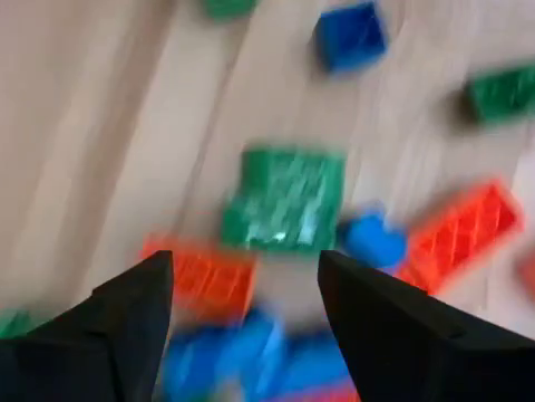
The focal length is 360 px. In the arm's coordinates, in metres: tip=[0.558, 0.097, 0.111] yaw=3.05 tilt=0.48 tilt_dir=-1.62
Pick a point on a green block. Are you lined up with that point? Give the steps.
Green block: at (285, 201)
Going straight down, the gripper lands at: (239, 255)
Offset right in the image ≈ 0.025 m
Offset up in the image ≈ 0.029 m
Image right, in the arm's axes = (cos(yaw), sin(yaw)) = (cos(3.05), sin(3.05)) = (-0.996, 0.091)
Image up, in the arm's axes = (-sin(yaw), cos(yaw)) = (-0.091, -0.996)
Move = offset right · image right + offset up · image up = 0.025 · (-0.996, 0.091) + 0.029 · (-0.091, -0.996) = (-0.028, -0.027) m
New position = tip + move = (0.558, 0.097) + (-0.028, -0.027) = (0.530, 0.070) m
Length of the move = √((-0.028)² + (-0.027)²) = 0.039 m
Lined up (within 0.02 m)? 0.039 ≥ 0.02, so no
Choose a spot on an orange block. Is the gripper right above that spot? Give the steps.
Orange block: at (196, 279)
Going straight down, the gripper lands at: (239, 255)
Offset right in the image ≈ -0.022 m
Offset up in the image ≈ -0.012 m
Image right, in the arm's axes = (cos(yaw), sin(yaw)) = (cos(3.05), sin(3.05)) = (-0.996, 0.091)
Image up, in the arm's axes = (-sin(yaw), cos(yaw)) = (-0.091, -0.996)
Move = offset right · image right + offset up · image up = -0.022 · (-0.996, 0.091) + (-0.012) · (-0.091, -0.996) = (0.023, 0.010) m
New position = tip + move = (0.558, 0.097) + (0.023, 0.010) = (0.581, 0.107) m
Length of the move = √(0.023² + 0.010²) = 0.025 m
Lined up (within 0.02 m)? 0.025 ≥ 0.02, so no
